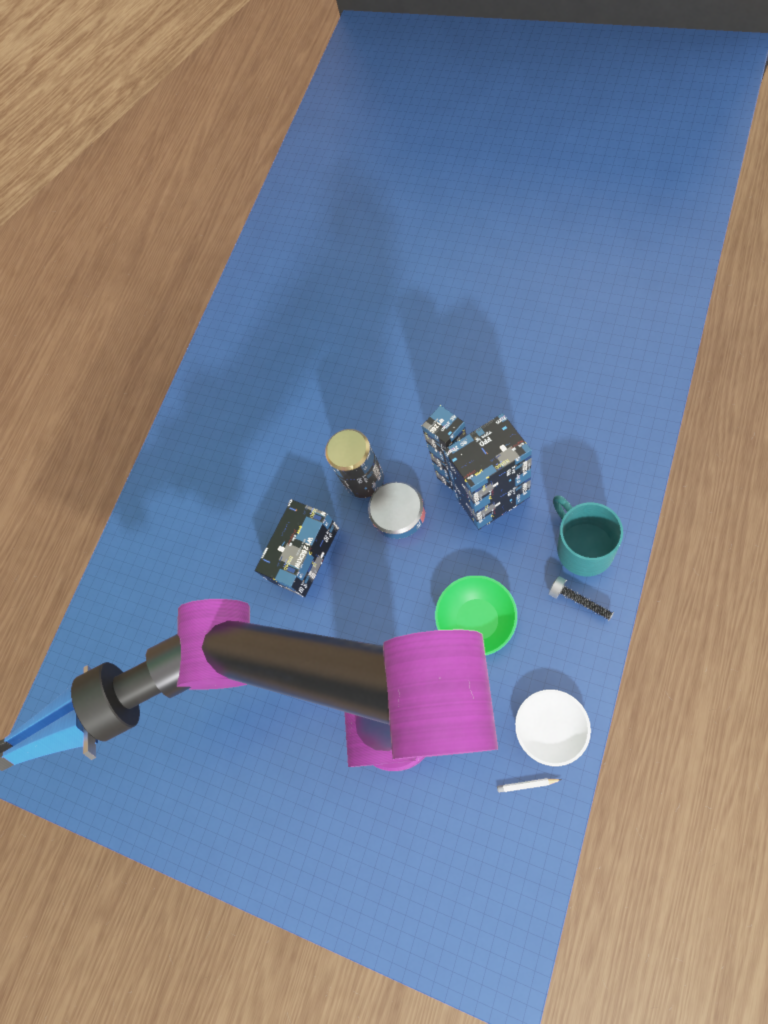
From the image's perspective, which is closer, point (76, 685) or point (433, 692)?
point (433, 692)

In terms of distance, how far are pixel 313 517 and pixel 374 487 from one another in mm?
113

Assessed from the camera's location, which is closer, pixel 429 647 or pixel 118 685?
pixel 429 647

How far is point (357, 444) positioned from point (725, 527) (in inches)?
43.64

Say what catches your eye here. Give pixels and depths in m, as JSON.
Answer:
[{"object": "bowl", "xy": [478, 610], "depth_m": 1.007}, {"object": "can", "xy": [396, 510], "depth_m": 1.049}]

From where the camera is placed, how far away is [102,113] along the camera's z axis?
2513 mm

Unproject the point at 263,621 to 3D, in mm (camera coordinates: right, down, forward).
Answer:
(-186, 169, 1066)

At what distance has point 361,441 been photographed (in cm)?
100.0

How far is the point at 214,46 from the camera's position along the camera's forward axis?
2604mm

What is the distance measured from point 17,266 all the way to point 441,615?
220.7 centimetres

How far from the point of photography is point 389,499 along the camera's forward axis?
1.057 metres

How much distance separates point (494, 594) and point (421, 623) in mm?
115

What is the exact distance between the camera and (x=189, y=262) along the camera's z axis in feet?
7.459

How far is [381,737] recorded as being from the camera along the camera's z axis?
693 millimetres

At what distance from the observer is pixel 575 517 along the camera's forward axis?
0.983m

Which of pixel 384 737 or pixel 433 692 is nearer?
pixel 433 692

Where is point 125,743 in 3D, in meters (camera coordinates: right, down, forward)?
(-0.389, 0.349, 1.043)

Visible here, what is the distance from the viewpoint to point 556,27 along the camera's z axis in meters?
1.361
